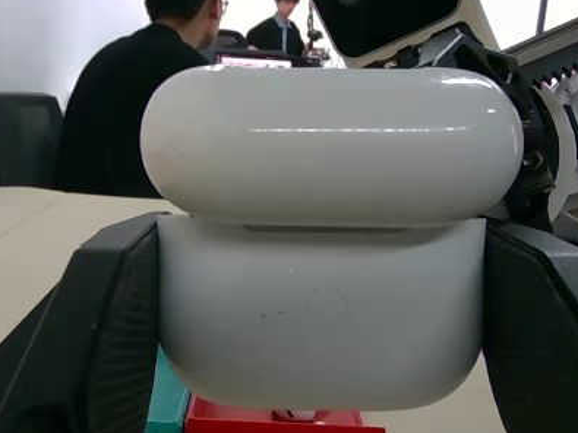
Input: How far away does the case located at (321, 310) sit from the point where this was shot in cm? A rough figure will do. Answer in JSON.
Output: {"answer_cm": 8}
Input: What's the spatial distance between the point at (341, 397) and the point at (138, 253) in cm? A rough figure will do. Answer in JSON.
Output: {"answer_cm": 4}
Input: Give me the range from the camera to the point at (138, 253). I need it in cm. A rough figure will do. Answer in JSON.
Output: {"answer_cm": 8}
